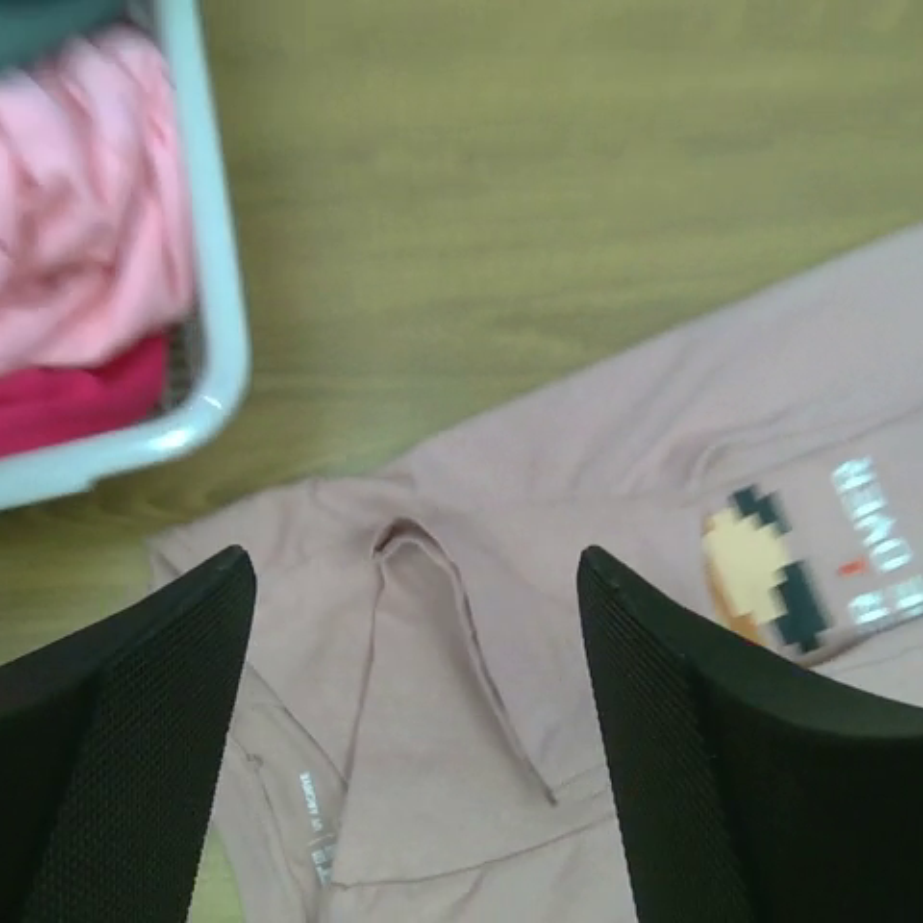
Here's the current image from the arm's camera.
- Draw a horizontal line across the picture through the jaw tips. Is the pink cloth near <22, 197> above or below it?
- Above.
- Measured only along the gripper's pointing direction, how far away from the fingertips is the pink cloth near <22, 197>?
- 16.2 centimetres.
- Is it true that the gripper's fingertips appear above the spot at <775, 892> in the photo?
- Yes.
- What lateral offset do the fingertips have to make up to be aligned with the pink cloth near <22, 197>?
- 14.3 centimetres left.
